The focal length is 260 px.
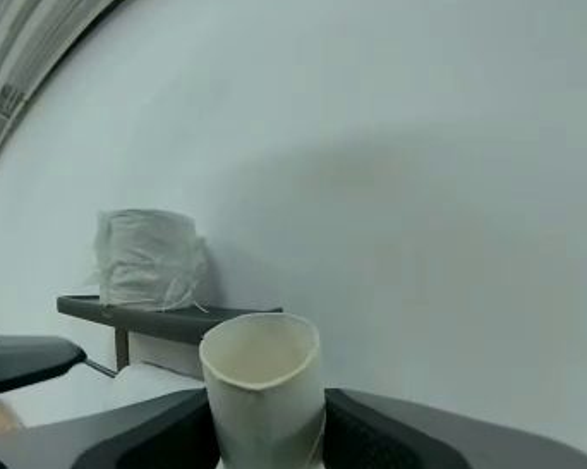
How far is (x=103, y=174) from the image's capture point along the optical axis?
48.0cm

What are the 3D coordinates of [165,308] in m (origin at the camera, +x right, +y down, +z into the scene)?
(-0.124, 0.071, 0.226)

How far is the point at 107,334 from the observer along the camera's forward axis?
0.35 m

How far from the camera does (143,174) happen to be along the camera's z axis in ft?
1.35

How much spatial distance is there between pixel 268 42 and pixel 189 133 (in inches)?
8.05

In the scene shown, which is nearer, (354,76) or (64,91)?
(354,76)

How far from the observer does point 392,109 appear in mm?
273

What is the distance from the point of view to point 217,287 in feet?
0.96

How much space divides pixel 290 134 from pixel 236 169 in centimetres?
8.3

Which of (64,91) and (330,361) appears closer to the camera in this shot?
(330,361)

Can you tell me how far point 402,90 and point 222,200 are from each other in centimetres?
25.5

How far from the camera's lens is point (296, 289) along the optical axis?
10.20 inches

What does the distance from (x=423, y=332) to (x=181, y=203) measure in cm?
33.9

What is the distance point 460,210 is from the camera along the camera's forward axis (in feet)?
0.73

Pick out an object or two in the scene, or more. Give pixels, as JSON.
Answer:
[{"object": "empty cardboard tube", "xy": [265, 413]}]

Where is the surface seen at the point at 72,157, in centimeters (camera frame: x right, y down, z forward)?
(-64.4, -24.5, 60.3)

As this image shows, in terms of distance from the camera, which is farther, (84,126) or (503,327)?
(84,126)

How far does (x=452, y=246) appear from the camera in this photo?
0.22m
